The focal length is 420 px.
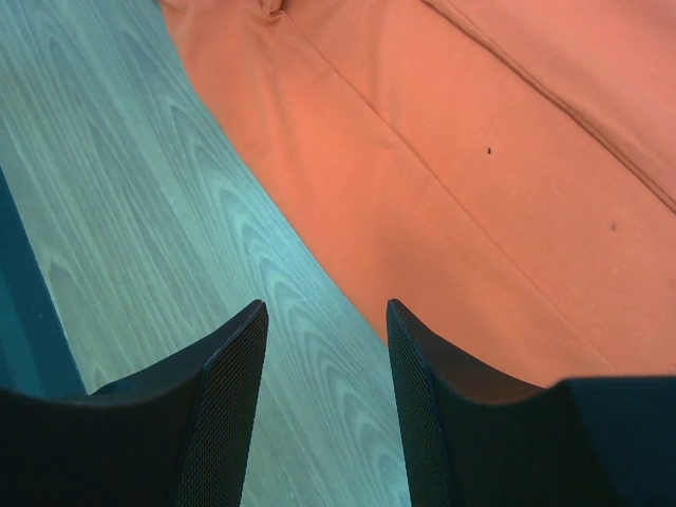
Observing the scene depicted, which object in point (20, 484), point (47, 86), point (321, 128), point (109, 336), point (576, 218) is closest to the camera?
point (20, 484)

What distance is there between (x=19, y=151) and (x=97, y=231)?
136mm

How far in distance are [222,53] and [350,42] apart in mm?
105

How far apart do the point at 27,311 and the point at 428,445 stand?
1.341 feet

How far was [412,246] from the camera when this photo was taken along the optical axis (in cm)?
26.0

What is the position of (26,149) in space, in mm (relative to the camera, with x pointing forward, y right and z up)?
(391, -297, 102)

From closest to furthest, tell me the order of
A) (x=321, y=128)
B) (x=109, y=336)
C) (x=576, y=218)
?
1. (x=576, y=218)
2. (x=321, y=128)
3. (x=109, y=336)

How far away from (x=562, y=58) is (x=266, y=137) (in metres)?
0.196

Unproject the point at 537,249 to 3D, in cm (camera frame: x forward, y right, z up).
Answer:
(23.8, 11.3, 0.4)

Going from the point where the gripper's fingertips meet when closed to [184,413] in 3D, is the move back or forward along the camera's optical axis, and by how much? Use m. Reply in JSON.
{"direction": "back", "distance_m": 0.077}

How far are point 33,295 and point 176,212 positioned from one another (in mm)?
164

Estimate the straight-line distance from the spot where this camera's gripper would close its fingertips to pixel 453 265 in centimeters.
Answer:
12.6

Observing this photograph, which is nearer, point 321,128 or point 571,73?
point 571,73

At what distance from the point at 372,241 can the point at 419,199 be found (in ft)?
0.131

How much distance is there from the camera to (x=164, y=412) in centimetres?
6.5

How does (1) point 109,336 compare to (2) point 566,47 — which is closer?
(2) point 566,47

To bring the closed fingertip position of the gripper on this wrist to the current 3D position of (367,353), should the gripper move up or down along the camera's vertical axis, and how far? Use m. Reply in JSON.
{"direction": "down", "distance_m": 0.042}

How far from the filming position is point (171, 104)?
0.339 meters

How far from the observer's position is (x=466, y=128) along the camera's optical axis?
258mm

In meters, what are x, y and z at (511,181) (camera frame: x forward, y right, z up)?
(0.246, 0.102, 0.045)

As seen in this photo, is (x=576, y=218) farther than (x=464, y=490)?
Yes

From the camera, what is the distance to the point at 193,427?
7.6cm

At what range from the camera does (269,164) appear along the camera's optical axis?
0.981 feet

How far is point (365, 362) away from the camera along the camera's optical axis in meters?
0.263

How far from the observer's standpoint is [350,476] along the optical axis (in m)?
0.257

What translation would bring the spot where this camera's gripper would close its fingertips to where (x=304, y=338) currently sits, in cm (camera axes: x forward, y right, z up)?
(12.9, -1.8, -3.5)

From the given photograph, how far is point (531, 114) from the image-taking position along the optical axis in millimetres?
247
